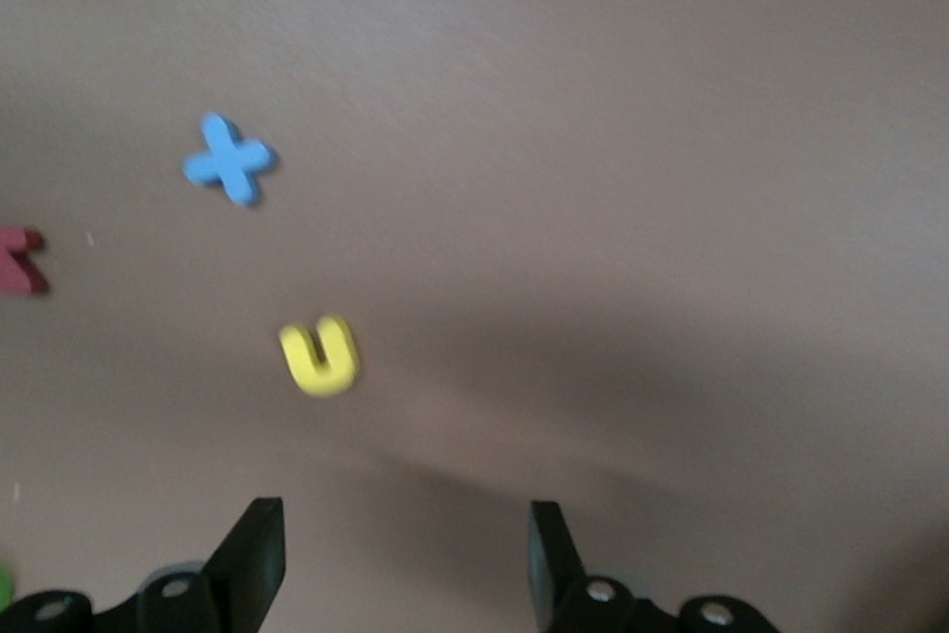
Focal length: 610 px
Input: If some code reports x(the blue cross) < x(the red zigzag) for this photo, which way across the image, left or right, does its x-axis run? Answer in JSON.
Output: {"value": "left"}
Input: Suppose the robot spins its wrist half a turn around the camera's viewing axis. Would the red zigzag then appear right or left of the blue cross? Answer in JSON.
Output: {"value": "right"}
